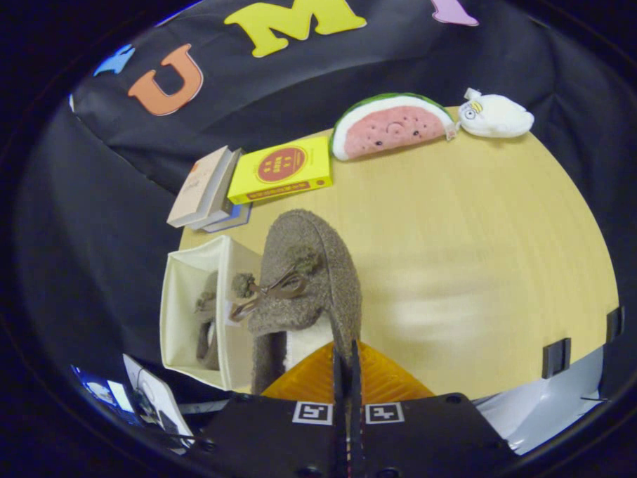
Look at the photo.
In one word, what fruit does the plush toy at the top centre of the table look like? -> Watermelon
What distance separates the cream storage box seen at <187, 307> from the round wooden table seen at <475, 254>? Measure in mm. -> 572
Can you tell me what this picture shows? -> It shows a gripper with orange fingers at a brown shoe beside a cream box with a similar shoe inside, on a wooden table that also has books and soft toys, with colourful letters on a black cloth behind.
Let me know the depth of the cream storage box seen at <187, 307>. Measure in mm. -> 409
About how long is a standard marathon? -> A standard marathon is about 42 kilometres, or roughly 26 miles, long.
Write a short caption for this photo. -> A robot gripper holds a fuzzy brown shoe over a wooden table with books and plush toys.
